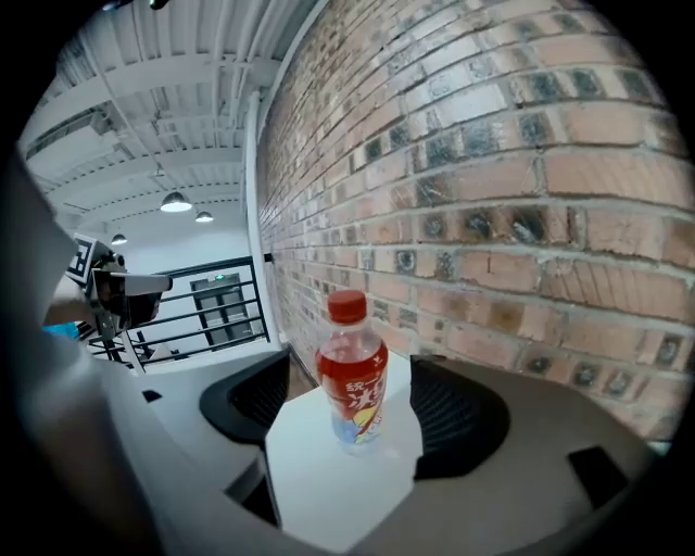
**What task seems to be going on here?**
The gripper seems to be lined up to pick up or put down a drink.

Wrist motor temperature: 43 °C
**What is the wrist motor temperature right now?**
The wrist motor temperature is 43 °C.

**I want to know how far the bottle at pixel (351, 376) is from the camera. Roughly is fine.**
5 inches

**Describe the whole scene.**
A plastic bottle with a red cap stands on a white surface between two black gripper pads, next to a brick wall. Behind it are dark railings, a grey door and a white ceiling with hanging lamps. Another piece of robotic or gripper equipment is visible on the left.

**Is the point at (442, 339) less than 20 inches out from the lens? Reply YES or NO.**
YES

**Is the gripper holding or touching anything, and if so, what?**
Nothing that can be clearly seen

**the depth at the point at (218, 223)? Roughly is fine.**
176 inches

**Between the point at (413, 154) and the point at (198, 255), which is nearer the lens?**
the point at (413, 154)

